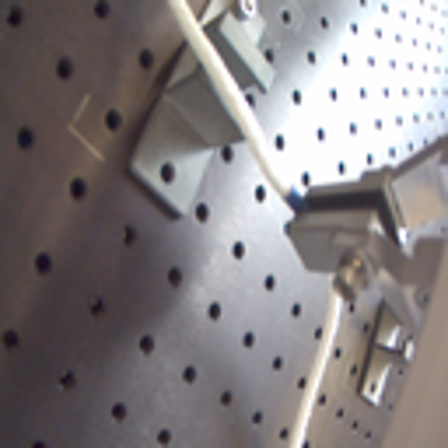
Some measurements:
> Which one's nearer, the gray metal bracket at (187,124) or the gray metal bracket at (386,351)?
The gray metal bracket at (187,124), I think.
